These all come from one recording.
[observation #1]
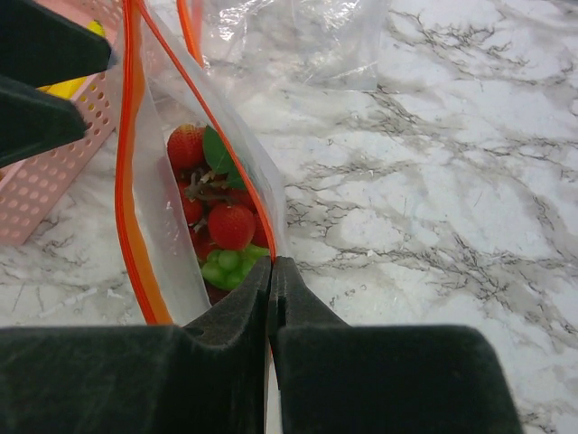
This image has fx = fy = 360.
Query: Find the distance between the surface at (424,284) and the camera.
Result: Approximately 14.7 inches.
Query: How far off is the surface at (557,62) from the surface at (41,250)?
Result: Approximately 25.1 inches.
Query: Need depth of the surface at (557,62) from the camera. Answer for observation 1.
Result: Approximately 16.9 inches.
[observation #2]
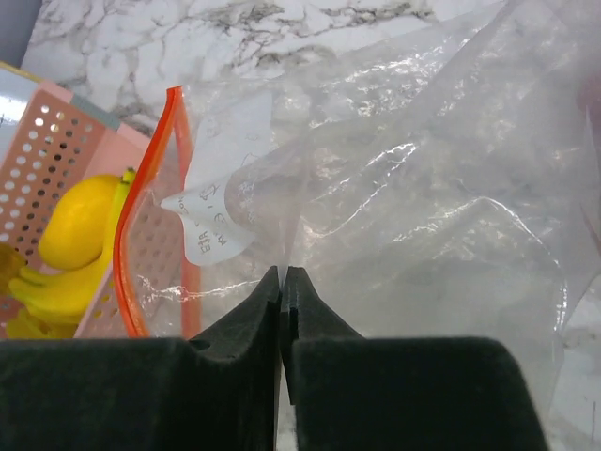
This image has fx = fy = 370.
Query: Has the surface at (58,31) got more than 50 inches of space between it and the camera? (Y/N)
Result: N.
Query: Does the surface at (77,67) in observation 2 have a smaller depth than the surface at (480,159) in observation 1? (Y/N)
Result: N.
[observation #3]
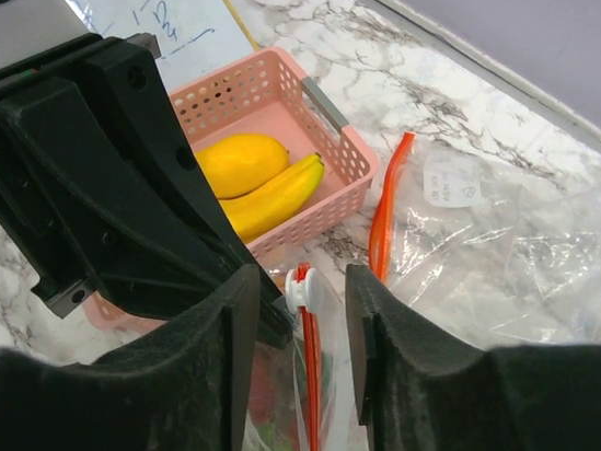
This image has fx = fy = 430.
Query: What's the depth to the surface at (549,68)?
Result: Approximately 20.5 inches.
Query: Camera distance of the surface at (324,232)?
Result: Approximately 18.9 inches.
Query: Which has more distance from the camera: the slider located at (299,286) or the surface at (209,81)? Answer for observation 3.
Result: The surface at (209,81).
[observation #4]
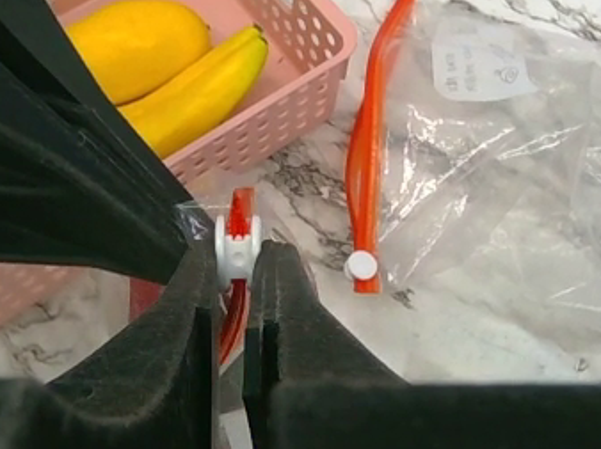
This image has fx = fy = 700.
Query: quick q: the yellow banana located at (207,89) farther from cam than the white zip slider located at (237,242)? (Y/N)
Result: Y.
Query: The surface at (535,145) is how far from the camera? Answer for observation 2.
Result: Approximately 9.9 inches.
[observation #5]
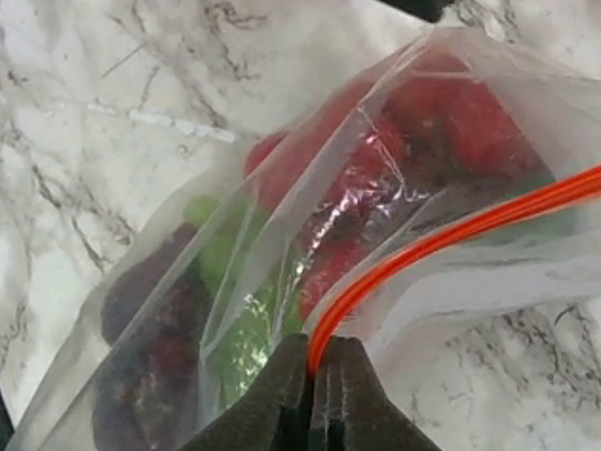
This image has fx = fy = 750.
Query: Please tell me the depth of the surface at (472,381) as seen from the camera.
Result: Approximately 13.0 inches.
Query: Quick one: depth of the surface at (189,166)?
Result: Approximately 15.5 inches.
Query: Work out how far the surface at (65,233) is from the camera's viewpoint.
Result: Approximately 16.1 inches.
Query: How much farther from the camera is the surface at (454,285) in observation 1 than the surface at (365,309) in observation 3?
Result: 10.6 inches.
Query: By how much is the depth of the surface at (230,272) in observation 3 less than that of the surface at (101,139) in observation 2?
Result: 10.8 inches.
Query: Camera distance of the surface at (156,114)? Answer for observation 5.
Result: Approximately 16.0 inches.
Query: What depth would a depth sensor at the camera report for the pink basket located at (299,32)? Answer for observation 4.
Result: Approximately 17.8 inches.
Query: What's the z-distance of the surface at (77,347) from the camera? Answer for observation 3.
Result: Approximately 17.4 inches.
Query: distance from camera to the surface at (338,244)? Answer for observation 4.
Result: Approximately 17.6 inches.
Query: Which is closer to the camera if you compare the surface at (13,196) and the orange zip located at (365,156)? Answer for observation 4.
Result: The surface at (13,196).
